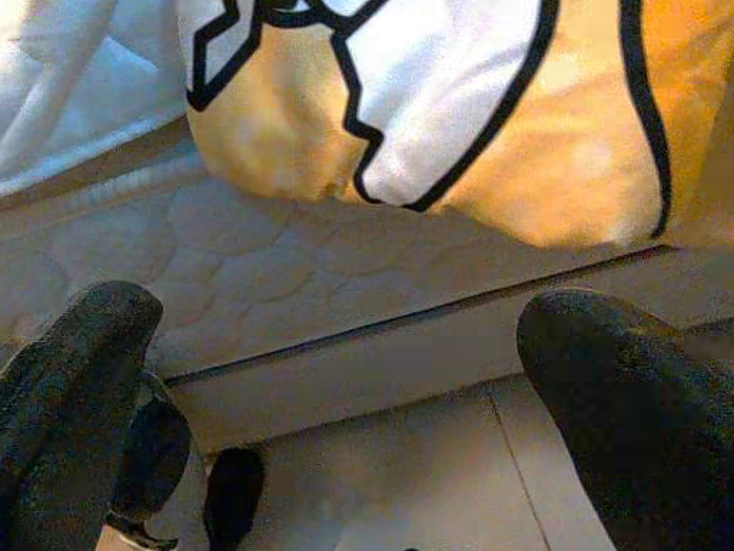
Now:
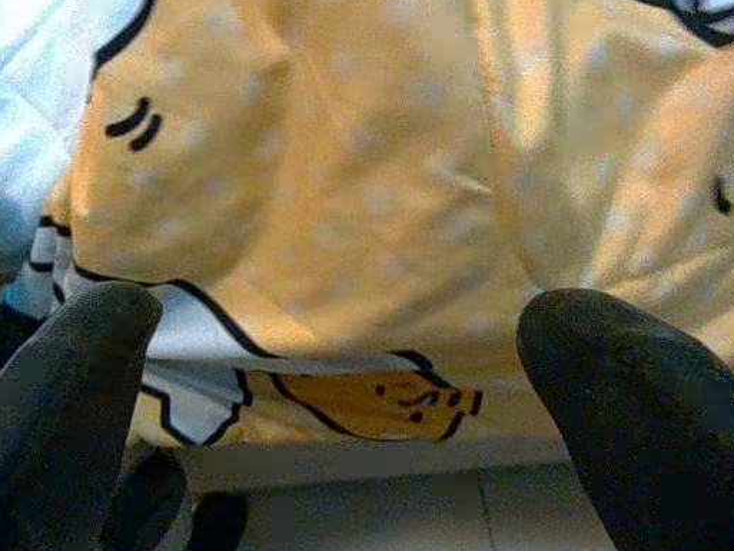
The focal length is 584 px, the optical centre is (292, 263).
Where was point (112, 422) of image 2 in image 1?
on the gripper
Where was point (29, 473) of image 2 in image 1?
on the gripper
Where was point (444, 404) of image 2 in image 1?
hidden
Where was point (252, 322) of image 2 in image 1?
hidden
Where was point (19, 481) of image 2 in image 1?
on the gripper
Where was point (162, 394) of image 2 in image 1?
hidden
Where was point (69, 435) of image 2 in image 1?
on the gripper
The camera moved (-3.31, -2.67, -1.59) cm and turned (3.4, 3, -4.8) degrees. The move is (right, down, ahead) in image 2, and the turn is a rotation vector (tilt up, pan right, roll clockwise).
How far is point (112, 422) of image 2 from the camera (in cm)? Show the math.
In image 1: it moves with the camera, so can't triangulate
Estimated depth ≈ 8.2 cm
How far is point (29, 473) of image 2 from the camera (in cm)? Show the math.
In image 1: it moves with the camera, so can't triangulate
Estimated depth ≈ 6.0 cm
